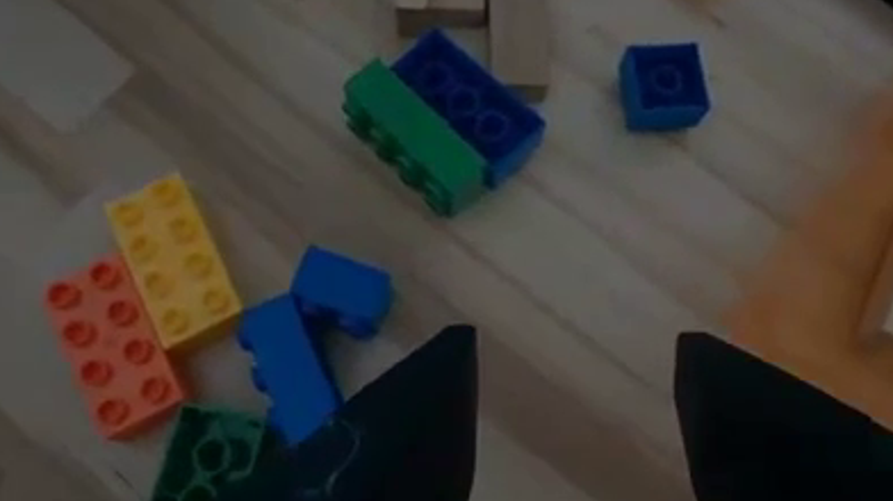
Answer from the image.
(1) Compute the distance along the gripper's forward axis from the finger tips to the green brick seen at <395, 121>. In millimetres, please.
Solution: Around 191 mm
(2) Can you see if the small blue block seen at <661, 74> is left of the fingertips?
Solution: No
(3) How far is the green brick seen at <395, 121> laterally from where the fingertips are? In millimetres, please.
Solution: Left by 58 mm
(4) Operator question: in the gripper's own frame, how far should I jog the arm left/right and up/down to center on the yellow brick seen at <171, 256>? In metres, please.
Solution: Left by 0.142 m / down by 0.053 m
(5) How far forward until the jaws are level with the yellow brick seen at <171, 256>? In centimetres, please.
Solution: Around 16.3 cm
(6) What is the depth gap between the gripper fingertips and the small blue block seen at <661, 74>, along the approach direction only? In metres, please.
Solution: Around 0.224 m
